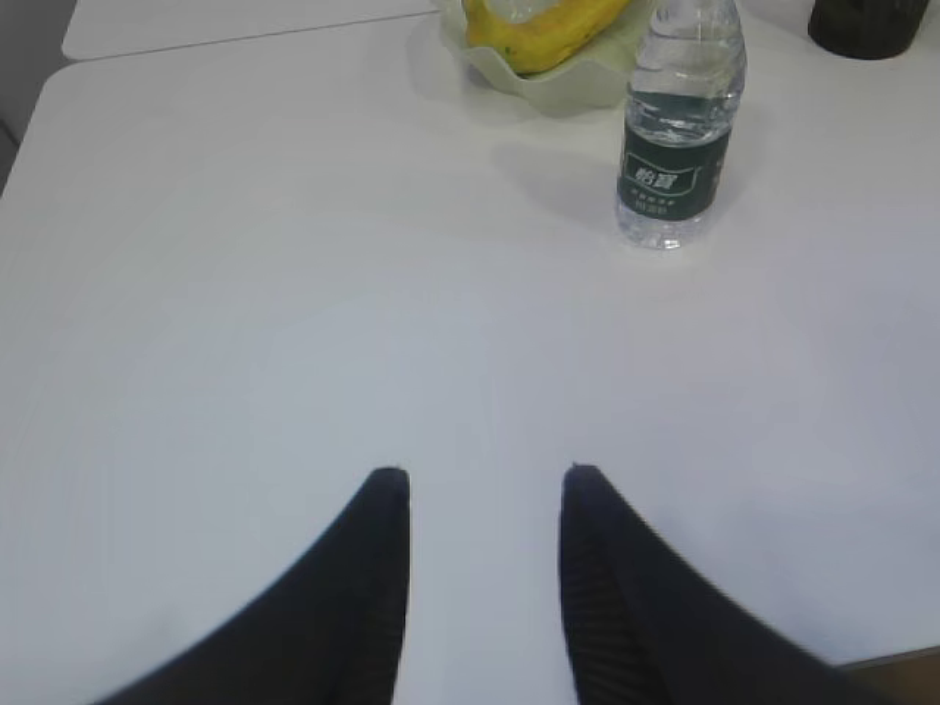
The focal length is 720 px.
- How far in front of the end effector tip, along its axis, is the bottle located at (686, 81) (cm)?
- Around 28.8cm
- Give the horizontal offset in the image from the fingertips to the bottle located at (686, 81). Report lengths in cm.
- 10.4cm right
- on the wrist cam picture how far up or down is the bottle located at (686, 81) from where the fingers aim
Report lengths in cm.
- 6.1cm up
